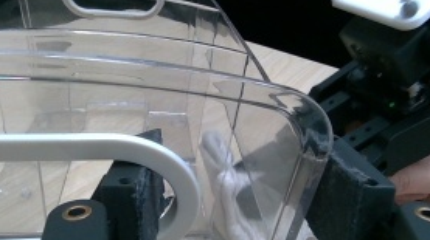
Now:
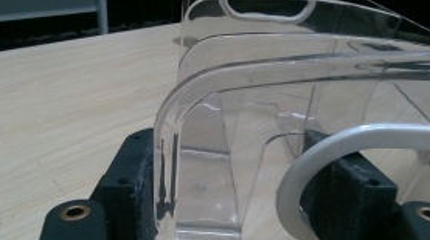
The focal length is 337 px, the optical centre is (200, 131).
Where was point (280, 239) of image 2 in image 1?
out of view
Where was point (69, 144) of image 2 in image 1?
out of view
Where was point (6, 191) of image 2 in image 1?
out of view
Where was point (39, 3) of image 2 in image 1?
out of view
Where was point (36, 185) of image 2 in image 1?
out of view
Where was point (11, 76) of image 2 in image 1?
out of view
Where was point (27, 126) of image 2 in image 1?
out of view
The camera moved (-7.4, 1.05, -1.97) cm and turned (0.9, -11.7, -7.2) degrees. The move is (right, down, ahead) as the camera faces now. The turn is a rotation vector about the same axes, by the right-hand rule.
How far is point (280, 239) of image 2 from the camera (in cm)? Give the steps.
Same point in image 1: out of view, so can't triangulate
Depth ≈ 21.0 cm
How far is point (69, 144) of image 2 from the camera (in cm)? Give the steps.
Same point in image 1: out of view, so can't triangulate
Depth ≈ 27.3 cm
